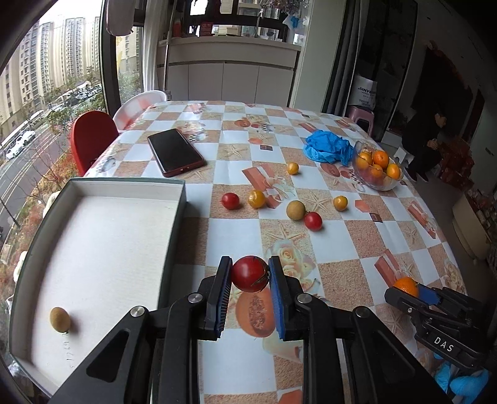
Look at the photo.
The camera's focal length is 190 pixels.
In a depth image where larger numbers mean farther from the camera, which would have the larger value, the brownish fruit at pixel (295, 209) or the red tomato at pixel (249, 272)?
the brownish fruit
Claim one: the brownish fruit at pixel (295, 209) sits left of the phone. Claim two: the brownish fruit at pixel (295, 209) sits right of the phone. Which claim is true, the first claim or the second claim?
the second claim
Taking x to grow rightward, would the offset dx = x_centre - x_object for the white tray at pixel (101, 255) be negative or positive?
positive
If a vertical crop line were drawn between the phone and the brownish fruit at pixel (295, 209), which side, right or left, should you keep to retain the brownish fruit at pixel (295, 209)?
right
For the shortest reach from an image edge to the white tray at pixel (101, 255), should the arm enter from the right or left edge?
left
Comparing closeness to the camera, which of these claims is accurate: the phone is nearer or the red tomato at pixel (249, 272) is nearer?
the red tomato is nearer
